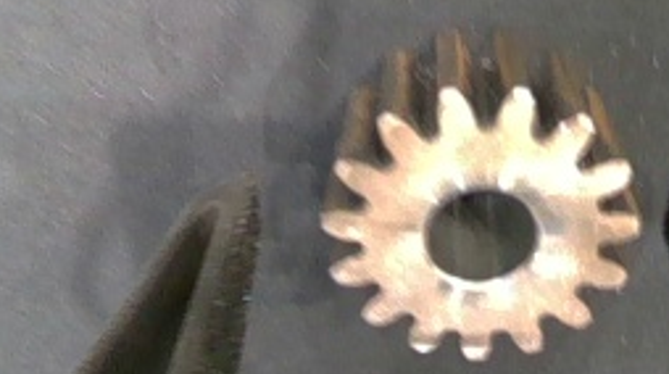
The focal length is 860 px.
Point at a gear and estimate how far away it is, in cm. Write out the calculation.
Position in the image: (491, 172)
Edges: (337, 159), (629, 240)
Size in the image = √((629 − 337)² + (240 − 159)²) = 303 px
True size ≈ 3.8 cm
Distance = focal length × true size / size in the image = 860 × 3.8 / 303 = 10.8 cm
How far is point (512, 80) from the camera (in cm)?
10.8
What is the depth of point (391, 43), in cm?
12.6
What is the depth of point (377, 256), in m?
0.114
